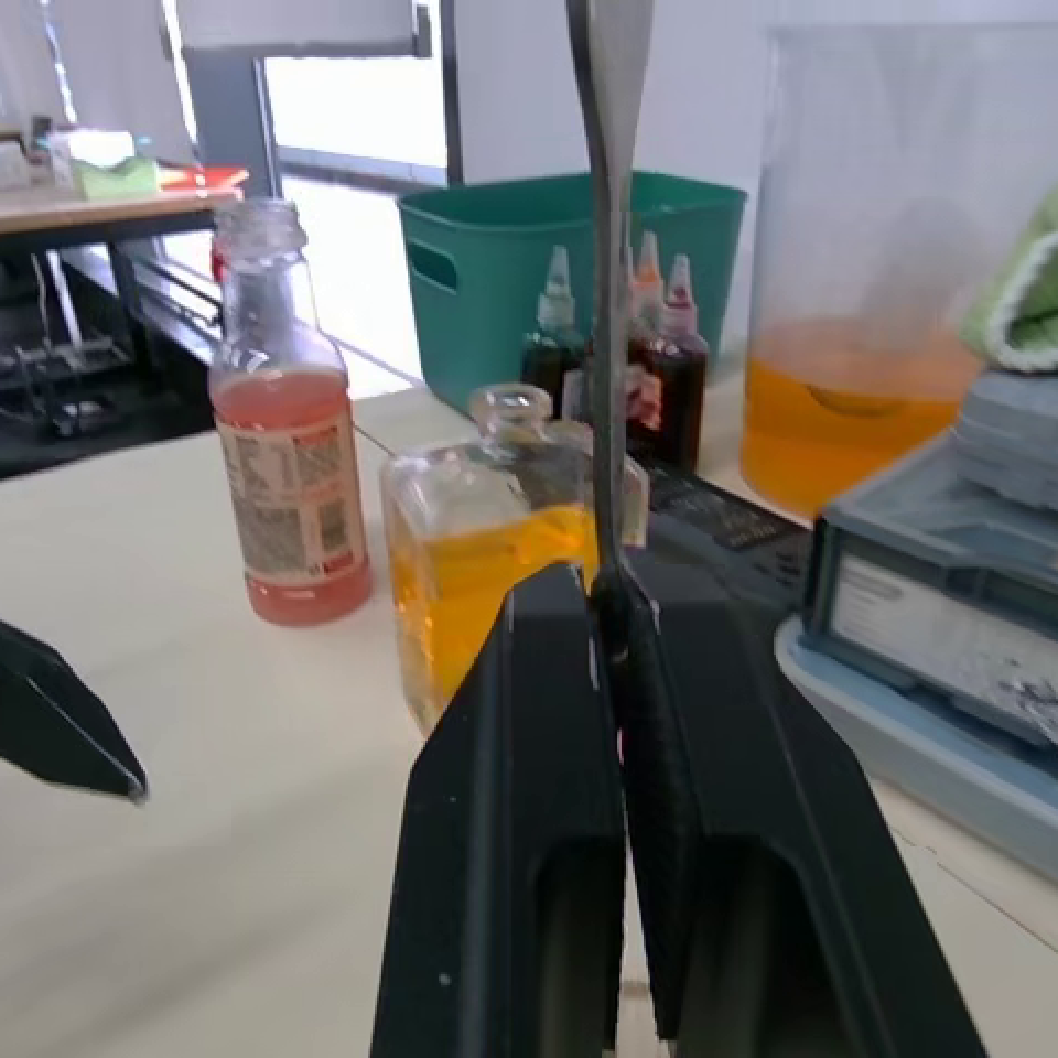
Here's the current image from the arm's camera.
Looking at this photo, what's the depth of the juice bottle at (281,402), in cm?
The depth of the juice bottle at (281,402) is 37 cm.

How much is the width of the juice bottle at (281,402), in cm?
To fit around the juice bottle at (281,402), the fingers should spread 6 cm.

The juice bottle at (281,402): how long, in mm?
In real life, the juice bottle at (281,402) is about 191 mm long.

